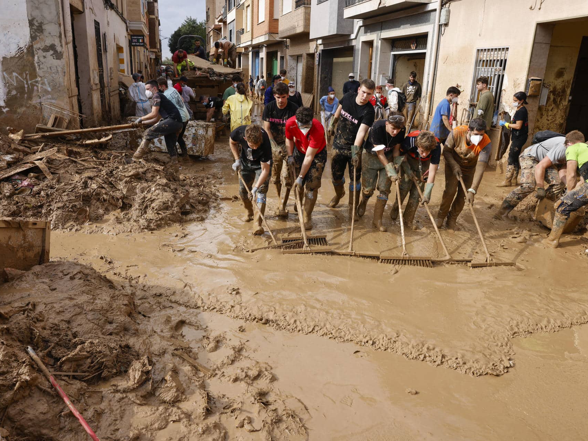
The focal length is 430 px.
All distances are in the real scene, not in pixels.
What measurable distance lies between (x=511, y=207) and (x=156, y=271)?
4.82 m

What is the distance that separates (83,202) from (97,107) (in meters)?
5.40

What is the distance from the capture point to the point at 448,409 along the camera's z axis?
276 centimetres

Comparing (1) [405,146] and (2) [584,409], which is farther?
(1) [405,146]

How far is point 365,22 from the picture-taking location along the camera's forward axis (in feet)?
47.6

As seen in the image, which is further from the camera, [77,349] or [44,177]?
[44,177]

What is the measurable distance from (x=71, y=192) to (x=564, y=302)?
18.8 feet

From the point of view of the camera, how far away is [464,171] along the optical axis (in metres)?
5.68

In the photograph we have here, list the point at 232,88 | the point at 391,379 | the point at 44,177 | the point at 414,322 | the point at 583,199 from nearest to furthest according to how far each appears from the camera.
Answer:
the point at 391,379
the point at 414,322
the point at 583,199
the point at 44,177
the point at 232,88

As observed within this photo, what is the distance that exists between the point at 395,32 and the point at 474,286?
10.4 meters

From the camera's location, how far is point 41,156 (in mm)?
6241

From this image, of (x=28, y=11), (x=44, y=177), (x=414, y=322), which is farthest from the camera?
(x=28, y=11)

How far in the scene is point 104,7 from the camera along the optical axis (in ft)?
41.2

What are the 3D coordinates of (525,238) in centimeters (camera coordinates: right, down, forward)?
(290, 22, 551)

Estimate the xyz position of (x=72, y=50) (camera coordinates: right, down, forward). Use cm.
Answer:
(-429, -329, 830)

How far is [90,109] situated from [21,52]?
1.98m

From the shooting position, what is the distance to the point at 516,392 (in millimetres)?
2949

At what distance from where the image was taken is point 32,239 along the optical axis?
3525 mm

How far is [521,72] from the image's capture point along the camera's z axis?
8.35 m

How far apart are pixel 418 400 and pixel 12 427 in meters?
2.32

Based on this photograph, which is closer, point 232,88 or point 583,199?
point 583,199

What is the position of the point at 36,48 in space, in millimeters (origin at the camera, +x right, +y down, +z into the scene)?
(-4516, -3015, 7507)

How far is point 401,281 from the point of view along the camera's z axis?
4.34m
